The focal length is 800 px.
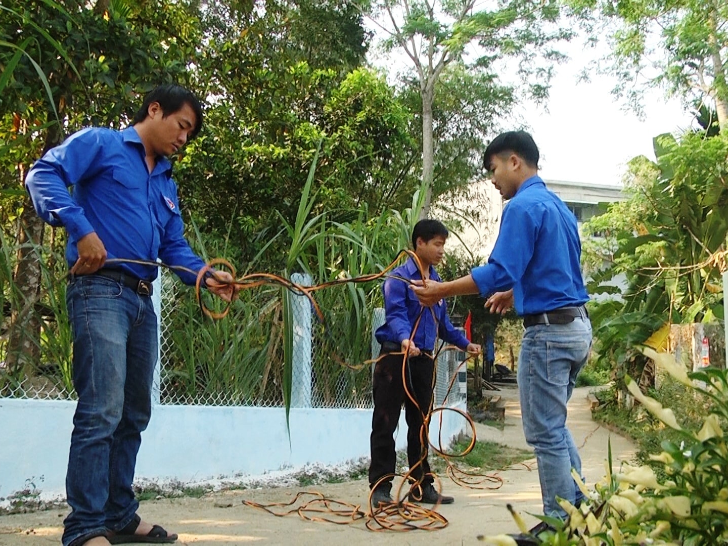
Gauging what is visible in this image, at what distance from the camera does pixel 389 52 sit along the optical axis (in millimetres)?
21066

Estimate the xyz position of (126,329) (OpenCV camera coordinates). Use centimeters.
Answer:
(-90, 22, 303)

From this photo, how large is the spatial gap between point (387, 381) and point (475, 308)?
1424 cm

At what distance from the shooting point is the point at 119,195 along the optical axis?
310 centimetres

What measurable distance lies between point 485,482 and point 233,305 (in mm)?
2337

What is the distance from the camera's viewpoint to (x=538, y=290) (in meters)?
3.42

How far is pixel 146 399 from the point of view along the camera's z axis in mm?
3261

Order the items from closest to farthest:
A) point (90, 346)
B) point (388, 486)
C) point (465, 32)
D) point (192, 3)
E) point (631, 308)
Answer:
1. point (90, 346)
2. point (388, 486)
3. point (192, 3)
4. point (631, 308)
5. point (465, 32)

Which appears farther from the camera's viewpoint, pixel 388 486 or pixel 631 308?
pixel 631 308

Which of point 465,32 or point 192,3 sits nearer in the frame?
point 192,3

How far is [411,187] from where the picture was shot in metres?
16.8

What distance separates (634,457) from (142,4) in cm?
606

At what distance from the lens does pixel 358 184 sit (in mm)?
11031

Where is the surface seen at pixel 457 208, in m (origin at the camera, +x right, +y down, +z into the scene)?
(2.56, -1.79, 22.00)

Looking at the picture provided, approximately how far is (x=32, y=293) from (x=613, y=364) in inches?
438

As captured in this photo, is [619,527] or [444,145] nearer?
[619,527]

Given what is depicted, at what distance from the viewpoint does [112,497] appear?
3237 mm

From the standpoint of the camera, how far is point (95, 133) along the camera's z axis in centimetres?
309

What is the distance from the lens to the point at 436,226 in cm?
483

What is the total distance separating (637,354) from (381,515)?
908cm

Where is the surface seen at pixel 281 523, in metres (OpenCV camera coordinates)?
(-0.43, 1.31, 4.17)

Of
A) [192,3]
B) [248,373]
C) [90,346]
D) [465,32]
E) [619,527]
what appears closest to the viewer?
[619,527]

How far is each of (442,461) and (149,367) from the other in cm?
422
